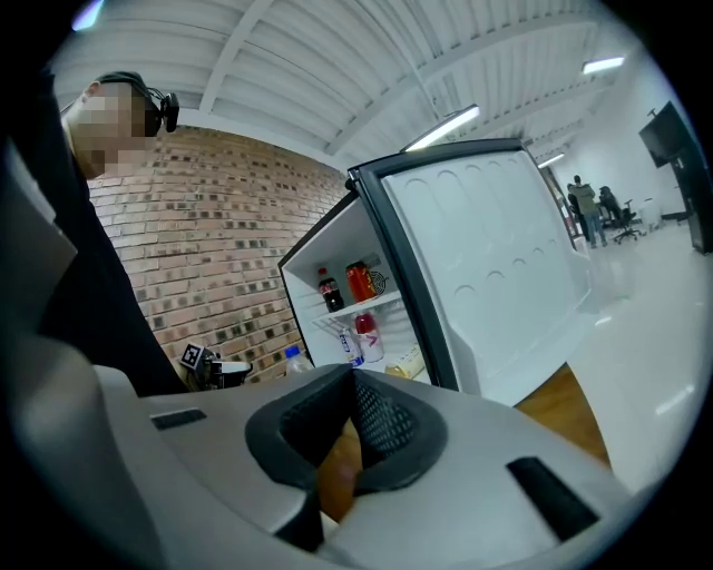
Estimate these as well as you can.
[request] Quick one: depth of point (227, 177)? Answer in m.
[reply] 0.748m
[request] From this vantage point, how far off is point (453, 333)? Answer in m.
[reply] 0.193m
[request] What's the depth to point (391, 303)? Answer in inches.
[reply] 20.6in
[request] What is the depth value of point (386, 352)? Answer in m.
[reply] 0.541m
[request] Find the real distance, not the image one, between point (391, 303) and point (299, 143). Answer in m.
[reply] 1.840m
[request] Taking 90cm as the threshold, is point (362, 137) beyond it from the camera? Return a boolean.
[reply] True
